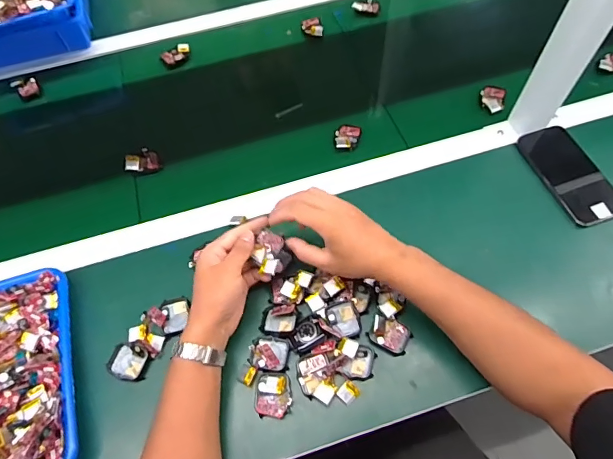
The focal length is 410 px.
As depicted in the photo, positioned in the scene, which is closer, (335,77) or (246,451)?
(246,451)

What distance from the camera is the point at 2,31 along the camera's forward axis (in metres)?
0.67

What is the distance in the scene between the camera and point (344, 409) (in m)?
0.45

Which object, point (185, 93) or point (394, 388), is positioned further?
point (185, 93)

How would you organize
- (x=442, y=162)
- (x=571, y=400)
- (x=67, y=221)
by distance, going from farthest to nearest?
1. (x=67, y=221)
2. (x=442, y=162)
3. (x=571, y=400)

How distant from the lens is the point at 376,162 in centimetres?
60.8

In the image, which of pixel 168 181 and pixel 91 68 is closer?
pixel 168 181

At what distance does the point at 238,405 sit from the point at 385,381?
166mm

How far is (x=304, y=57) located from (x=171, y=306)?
0.91 metres

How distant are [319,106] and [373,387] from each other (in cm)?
99.6

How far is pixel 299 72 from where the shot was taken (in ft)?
4.02

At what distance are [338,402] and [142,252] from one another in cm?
31.6

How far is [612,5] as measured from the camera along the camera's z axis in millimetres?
438

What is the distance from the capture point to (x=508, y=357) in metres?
0.42

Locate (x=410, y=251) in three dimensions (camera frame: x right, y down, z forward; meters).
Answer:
(0.110, 0.024, 0.439)

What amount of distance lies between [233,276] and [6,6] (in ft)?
1.99

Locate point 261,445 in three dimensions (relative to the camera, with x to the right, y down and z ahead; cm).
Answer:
(-4.8, 23.2, 44.4)

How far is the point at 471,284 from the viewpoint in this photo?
1.427 ft

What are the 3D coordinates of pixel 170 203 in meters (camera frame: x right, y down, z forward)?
(-0.200, -0.038, 0.611)

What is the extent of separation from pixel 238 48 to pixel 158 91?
0.55m

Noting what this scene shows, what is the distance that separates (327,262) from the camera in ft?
1.43

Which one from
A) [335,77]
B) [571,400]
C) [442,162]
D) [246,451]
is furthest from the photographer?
[335,77]

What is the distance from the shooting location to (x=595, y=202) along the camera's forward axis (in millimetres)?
537
